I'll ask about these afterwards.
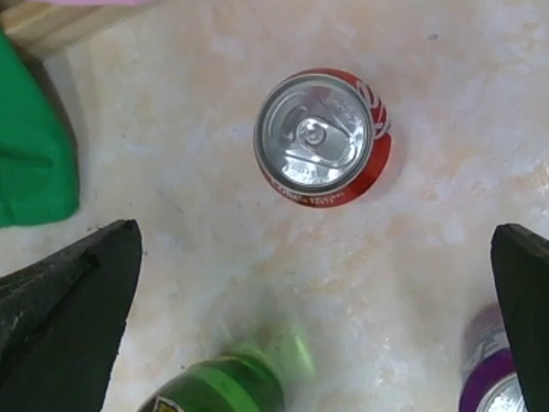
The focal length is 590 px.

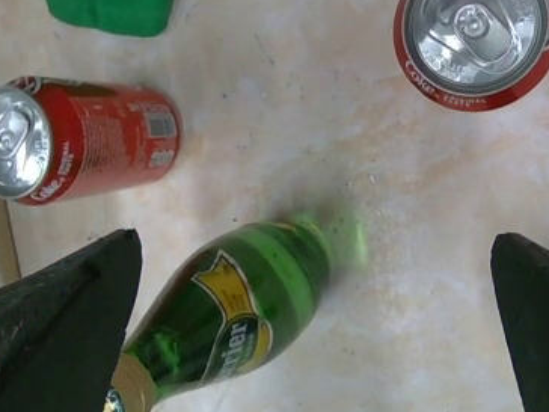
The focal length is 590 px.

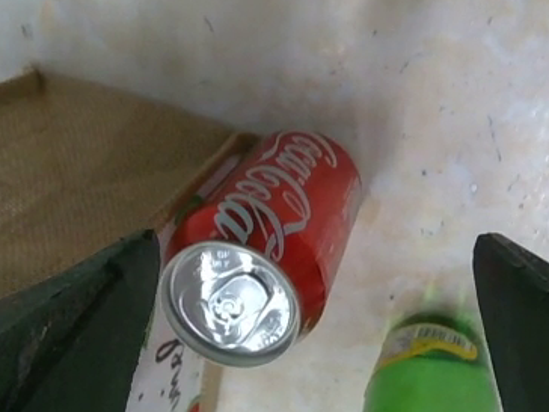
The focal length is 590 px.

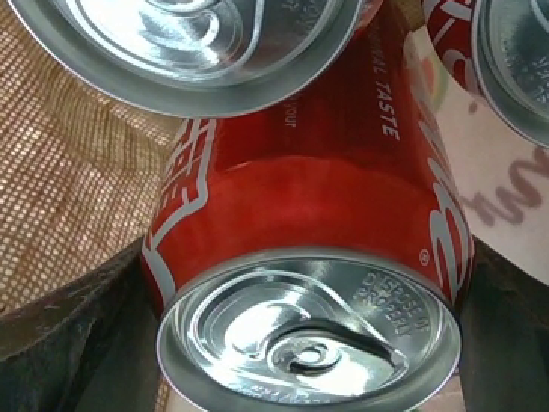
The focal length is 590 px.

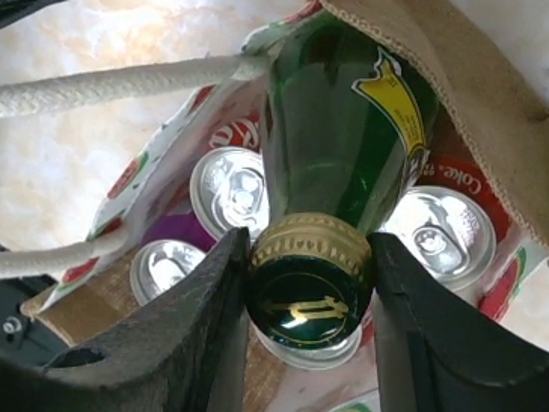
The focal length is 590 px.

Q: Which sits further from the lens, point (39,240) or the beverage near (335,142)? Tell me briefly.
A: Point (39,240), I'd say.
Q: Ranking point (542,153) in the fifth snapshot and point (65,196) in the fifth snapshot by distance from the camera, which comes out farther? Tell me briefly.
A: Point (65,196) in the fifth snapshot sits farther back.
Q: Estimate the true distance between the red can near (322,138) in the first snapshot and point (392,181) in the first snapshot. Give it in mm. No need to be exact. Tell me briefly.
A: Just about 117 mm.
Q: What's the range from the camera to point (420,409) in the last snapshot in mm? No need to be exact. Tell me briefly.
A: Looks like 71 mm.
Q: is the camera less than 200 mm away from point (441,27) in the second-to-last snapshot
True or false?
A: true
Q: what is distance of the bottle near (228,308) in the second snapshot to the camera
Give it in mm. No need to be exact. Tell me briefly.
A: Roughly 256 mm.
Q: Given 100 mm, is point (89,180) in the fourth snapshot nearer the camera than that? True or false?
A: false
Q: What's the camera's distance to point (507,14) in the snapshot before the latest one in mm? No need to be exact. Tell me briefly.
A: The depth is 83 mm.
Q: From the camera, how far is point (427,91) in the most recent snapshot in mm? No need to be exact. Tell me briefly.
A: I'd say 194 mm.
